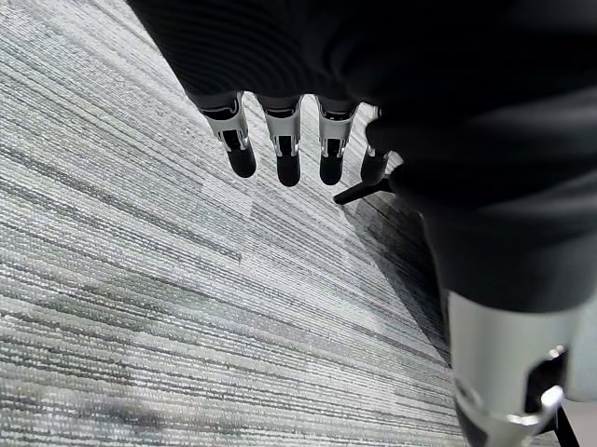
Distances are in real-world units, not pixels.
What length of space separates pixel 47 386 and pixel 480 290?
0.296 meters

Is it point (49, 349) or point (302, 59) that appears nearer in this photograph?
point (302, 59)

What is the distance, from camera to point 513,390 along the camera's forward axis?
0.254 ft

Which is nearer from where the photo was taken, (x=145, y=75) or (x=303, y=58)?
(x=303, y=58)

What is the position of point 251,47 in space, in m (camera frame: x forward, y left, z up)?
(0.073, 0.013, 0.048)

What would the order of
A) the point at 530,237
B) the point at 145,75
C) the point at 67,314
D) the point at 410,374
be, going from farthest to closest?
1. the point at 410,374
2. the point at 145,75
3. the point at 67,314
4. the point at 530,237

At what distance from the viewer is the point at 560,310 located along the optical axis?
6.5 cm

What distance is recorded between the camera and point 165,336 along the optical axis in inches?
11.56

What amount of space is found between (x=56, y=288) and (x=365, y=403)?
0.427m

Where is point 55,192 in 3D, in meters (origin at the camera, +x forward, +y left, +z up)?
(0.281, 0.239, 0.046)

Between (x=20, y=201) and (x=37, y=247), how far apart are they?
46mm

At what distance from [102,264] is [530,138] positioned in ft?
1.084

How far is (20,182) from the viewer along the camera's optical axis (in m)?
0.265

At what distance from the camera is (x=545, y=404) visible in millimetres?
79

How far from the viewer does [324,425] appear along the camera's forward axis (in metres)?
0.386

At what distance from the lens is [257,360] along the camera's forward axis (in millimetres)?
357

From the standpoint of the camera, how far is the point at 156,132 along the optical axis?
1.320ft

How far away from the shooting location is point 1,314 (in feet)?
0.715

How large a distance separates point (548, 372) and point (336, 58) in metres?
0.091

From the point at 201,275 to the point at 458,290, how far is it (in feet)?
1.066

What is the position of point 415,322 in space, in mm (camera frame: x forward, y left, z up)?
(688, -260, -194)

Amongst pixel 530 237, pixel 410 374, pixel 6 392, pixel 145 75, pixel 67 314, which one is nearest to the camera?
pixel 530 237

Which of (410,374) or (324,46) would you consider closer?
(324,46)
